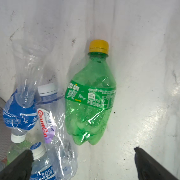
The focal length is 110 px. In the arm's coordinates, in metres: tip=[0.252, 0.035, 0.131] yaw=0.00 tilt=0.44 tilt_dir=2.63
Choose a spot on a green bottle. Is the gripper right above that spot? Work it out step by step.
Green bottle: pixel (90, 102)
Spot straight below the gripper: (100, 115)
Gap right in the image ≈ -0.016 m
Gap up in the image ≈ 0.018 m
Image right, in the arm's axes = (cos(yaw), sin(yaw)) = (cos(0.00), sin(0.00)) = (1.000, 0.000)
Image up, in the arm's axes = (-sin(yaw), cos(yaw)) = (0.000, 1.000)
Move = gap right · image right + gap up · image up = -0.016 · (1.000, 0.000) + 0.018 · (0.000, 1.000) = (-0.016, 0.018) m
New position = tip + move = (0.252, 0.035) + (-0.016, 0.018) = (0.236, 0.053) m
Distance to move = √((-0.016)² + 0.018²) = 0.024 m
Lined up (within 0.02 m)? 0.024 ≥ 0.02, so no
